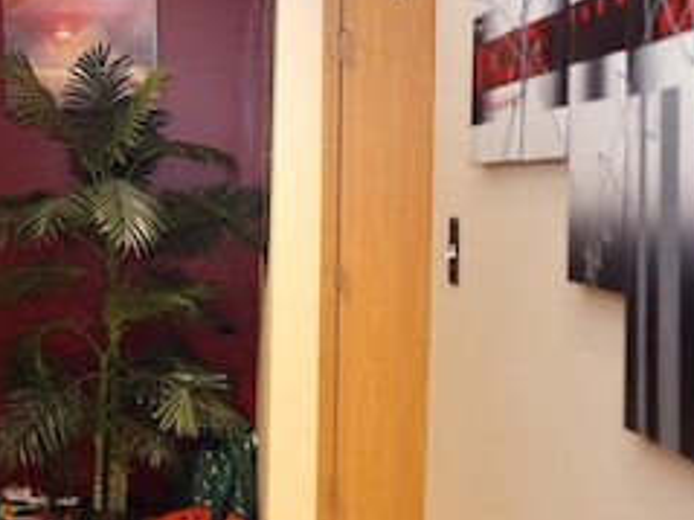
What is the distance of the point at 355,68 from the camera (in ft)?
13.8

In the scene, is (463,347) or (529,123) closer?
(529,123)

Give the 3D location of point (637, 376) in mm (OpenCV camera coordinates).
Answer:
(327, 132, 1462)

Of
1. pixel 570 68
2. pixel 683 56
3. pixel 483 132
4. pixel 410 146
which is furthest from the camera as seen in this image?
pixel 410 146

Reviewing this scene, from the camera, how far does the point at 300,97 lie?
13.8 ft

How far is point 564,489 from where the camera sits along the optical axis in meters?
1.76

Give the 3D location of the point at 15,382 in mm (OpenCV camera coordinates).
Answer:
(-1225, 455, 4381)

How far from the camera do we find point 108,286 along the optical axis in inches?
172

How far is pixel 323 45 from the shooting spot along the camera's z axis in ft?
13.7

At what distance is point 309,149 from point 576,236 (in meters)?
2.61

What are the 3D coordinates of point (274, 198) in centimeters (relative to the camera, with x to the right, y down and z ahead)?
(-26, -21, 421)

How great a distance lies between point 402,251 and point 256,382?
0.93 meters

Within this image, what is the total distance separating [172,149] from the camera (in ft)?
14.5

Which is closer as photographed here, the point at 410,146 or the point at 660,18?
the point at 660,18

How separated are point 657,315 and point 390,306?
113 inches

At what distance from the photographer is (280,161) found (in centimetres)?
420

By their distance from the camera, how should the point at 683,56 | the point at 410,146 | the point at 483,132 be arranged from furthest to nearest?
1. the point at 410,146
2. the point at 483,132
3. the point at 683,56

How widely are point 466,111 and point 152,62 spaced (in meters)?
2.68

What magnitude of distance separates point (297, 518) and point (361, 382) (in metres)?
0.53

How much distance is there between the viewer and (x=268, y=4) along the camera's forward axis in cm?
464

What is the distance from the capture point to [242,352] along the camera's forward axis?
492 cm

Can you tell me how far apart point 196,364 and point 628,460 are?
3.07 metres

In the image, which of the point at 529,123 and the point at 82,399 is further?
the point at 82,399
